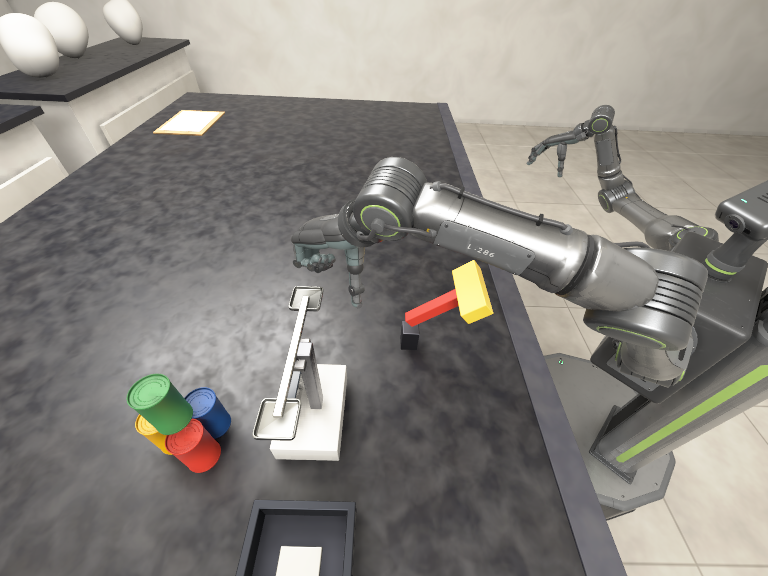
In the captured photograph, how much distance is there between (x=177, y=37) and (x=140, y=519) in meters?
4.69

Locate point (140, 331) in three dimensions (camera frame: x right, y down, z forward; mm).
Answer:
(-548, 98, 749)

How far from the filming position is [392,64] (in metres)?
3.72

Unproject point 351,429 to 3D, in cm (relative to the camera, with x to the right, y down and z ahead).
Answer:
(-6.0, 26.1, 61.5)

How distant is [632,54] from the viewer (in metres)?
3.63

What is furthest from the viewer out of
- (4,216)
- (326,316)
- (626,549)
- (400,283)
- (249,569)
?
(4,216)

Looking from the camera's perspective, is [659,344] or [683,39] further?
[683,39]

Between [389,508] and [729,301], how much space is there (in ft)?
2.71

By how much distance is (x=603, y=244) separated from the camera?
0.34m

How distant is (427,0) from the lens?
10.929 ft

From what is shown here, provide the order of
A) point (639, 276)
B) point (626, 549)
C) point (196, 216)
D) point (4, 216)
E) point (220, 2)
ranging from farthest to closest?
point (220, 2) > point (4, 216) > point (626, 549) > point (196, 216) > point (639, 276)

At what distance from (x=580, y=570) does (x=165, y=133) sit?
1970mm

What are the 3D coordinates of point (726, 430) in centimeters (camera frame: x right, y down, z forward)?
(155.7, 64.8, 151.4)

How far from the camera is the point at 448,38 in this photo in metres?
3.55

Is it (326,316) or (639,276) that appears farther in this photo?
(326,316)

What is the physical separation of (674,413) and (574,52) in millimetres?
4187

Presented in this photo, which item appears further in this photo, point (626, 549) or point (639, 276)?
point (626, 549)

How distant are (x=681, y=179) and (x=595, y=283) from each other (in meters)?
4.13

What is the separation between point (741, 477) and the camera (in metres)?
1.38

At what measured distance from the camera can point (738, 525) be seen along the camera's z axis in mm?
1257

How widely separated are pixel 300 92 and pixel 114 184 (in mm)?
3357

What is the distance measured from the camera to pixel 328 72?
3.78 m

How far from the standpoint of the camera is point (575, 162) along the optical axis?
3460 millimetres
